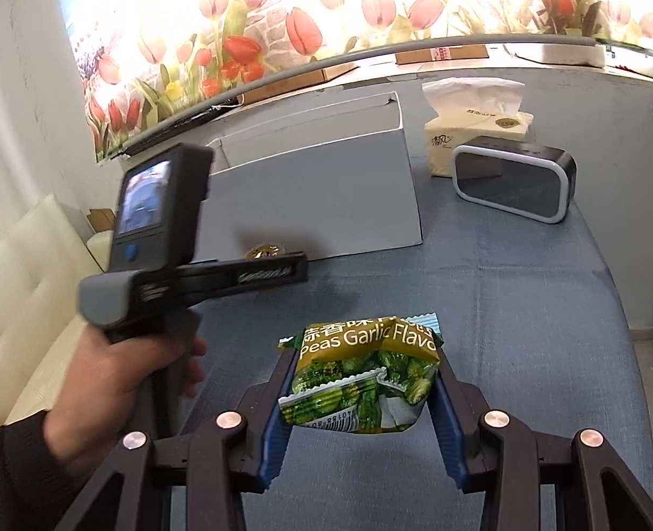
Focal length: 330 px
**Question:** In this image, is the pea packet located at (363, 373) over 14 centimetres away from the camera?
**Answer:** No.

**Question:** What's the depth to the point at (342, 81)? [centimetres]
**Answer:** 57.3

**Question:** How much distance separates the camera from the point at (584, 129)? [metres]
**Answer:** 0.416

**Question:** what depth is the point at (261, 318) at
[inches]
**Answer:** 11.8

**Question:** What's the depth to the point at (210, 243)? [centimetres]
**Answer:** 35.3

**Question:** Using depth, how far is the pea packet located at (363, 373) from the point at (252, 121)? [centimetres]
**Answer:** 69.0

